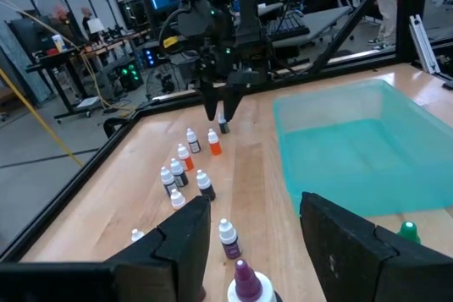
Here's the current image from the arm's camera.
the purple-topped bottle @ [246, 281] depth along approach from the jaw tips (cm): 1.7
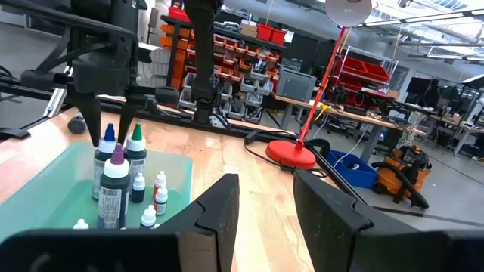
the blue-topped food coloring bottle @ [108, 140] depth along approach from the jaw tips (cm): 22.3
